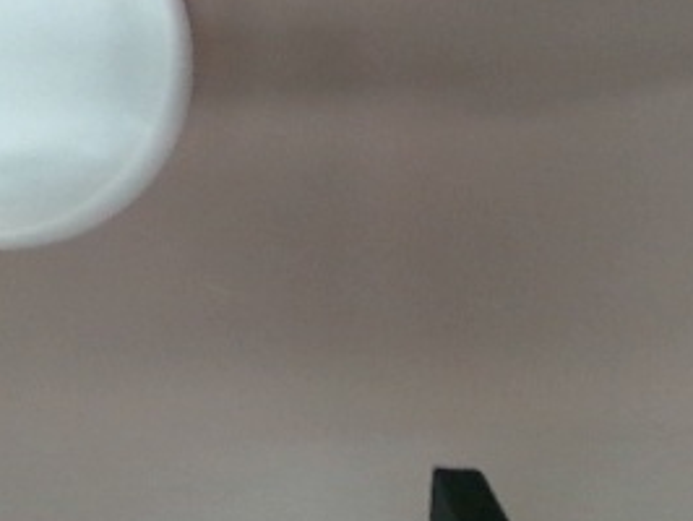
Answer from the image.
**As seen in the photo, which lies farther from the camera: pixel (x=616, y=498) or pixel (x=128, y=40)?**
Pixel (x=616, y=498).

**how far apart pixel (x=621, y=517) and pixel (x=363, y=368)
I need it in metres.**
0.176 meters.

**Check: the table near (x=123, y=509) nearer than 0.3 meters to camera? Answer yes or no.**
No.

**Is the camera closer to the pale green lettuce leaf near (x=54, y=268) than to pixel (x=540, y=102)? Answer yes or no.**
There isn't a pale green lettuce leaf in this view.

